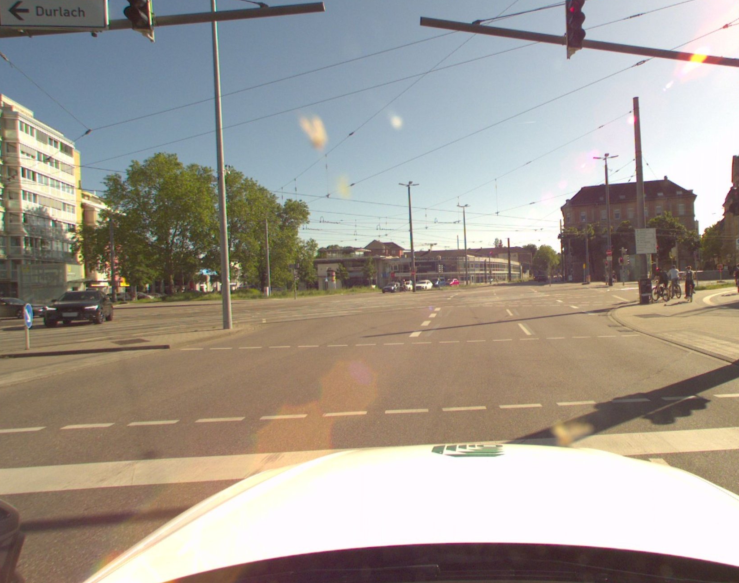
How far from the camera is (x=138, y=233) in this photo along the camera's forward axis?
62340 mm

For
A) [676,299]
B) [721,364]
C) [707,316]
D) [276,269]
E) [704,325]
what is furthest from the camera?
[276,269]

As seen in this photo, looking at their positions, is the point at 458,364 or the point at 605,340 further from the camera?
the point at 605,340

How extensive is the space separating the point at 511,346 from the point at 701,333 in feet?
16.7

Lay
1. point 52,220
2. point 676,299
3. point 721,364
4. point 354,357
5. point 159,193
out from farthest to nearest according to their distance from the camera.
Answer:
point 52,220 → point 159,193 → point 676,299 → point 354,357 → point 721,364

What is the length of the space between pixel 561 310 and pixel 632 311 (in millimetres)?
3036

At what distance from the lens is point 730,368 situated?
239 inches

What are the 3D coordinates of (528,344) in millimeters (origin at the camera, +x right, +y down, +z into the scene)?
(3777, 1244, 9778)

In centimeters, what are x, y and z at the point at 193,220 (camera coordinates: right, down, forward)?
(-2199, -936, 6303)

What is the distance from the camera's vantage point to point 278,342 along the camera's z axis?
40.3ft

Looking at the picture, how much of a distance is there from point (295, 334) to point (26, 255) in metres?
60.3

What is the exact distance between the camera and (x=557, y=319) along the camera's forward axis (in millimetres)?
15005

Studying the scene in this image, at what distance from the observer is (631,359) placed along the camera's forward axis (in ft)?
23.8

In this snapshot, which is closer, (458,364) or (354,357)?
(458,364)

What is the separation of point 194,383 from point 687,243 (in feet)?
264

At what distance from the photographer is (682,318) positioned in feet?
41.1

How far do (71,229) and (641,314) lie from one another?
65427mm

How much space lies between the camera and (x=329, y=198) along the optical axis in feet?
69.4

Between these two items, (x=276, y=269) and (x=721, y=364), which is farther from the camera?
(x=276, y=269)

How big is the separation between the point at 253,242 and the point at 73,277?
963 inches

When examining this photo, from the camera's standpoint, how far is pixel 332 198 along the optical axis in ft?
69.6

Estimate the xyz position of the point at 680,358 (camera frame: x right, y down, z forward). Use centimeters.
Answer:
(580, 125, 712)

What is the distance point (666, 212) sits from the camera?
66.8 meters
